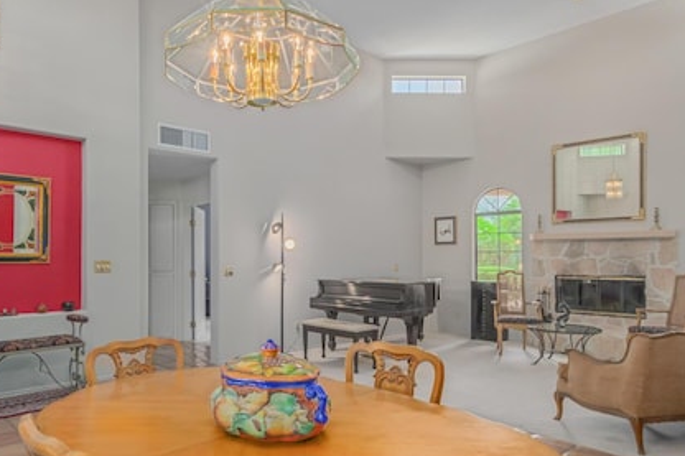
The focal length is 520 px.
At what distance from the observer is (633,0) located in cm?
675

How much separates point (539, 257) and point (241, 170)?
430cm

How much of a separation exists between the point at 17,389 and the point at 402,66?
6.82 m

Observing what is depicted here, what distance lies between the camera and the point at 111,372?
4735 millimetres

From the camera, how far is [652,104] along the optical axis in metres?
6.77

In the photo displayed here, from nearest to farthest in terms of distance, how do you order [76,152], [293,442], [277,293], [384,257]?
[293,442], [76,152], [277,293], [384,257]

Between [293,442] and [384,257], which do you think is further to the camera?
[384,257]

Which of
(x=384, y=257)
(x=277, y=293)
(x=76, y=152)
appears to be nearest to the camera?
(x=76, y=152)

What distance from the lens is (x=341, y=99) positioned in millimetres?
7602

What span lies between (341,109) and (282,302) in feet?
9.73

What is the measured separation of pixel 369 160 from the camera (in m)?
8.00

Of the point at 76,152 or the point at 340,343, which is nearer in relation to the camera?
the point at 76,152

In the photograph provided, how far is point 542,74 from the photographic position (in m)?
7.70

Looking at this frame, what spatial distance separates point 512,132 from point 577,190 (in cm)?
127

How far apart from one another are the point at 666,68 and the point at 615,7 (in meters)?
0.99

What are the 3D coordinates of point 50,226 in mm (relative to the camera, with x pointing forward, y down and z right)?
(4433, -14, -2635)

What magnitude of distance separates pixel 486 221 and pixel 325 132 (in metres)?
2.85

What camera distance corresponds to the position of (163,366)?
5.38 metres

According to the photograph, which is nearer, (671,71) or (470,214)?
(671,71)

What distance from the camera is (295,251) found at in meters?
6.81

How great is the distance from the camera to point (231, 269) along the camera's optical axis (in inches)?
236

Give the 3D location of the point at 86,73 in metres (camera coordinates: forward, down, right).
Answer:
(4.61, -1.42, -2.36)

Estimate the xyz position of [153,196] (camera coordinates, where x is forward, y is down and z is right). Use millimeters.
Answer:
(7222, -446, -2718)
